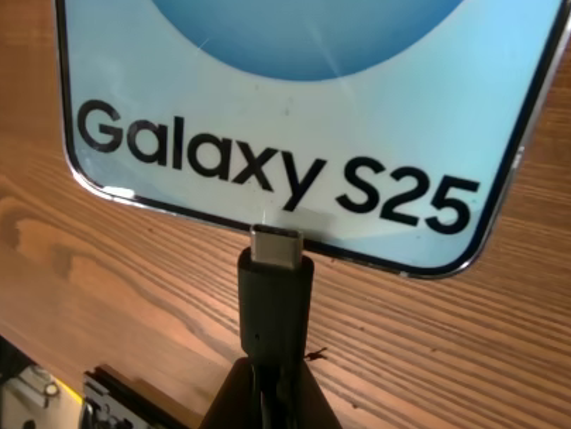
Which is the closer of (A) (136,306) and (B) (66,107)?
(B) (66,107)

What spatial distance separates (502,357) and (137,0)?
0.290 meters

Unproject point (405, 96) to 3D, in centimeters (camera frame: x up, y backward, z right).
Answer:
(1.6, -6.1, 1.6)

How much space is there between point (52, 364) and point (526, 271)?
558 millimetres

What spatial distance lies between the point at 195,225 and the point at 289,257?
13.68 inches

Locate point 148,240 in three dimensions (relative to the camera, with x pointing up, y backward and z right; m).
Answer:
(-0.026, -0.449, -0.136)

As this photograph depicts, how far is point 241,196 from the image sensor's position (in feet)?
0.238

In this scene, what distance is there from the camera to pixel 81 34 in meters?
0.069

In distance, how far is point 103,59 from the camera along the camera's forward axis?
70 mm

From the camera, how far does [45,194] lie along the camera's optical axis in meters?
0.544

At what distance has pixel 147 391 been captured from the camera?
47.5 cm

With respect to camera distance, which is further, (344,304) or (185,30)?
(344,304)

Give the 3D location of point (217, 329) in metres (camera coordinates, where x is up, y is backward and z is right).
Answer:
(-0.103, -0.409, -0.061)

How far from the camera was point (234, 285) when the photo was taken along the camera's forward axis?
39.3cm

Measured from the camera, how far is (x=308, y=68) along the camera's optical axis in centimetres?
6.3

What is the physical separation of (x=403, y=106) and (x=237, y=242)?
0.331 metres

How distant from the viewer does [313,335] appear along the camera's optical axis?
35.4 centimetres

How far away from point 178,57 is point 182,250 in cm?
37.1

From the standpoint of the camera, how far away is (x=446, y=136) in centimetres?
6.2

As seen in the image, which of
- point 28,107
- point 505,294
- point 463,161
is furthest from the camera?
point 28,107

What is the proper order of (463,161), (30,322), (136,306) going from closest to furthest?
(463,161)
(136,306)
(30,322)

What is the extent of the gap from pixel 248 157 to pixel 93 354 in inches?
20.88

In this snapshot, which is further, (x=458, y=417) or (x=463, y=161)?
(x=458, y=417)
